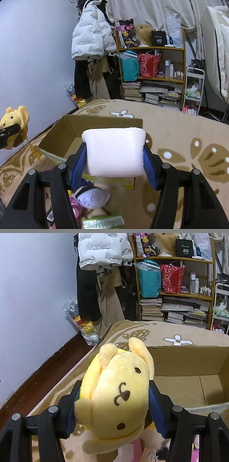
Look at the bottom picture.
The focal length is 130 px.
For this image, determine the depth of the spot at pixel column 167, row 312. I'd say 114.1 centimetres.
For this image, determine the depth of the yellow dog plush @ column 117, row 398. I'd say 8.9 centimetres.
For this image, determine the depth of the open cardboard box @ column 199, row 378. I'd say 30.8 centimetres.
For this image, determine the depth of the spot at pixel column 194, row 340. I'd say 46.1 centimetres.
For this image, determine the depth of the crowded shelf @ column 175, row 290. I'd say 97.3 centimetres.
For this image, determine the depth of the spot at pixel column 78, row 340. I'd say 138.2 centimetres.
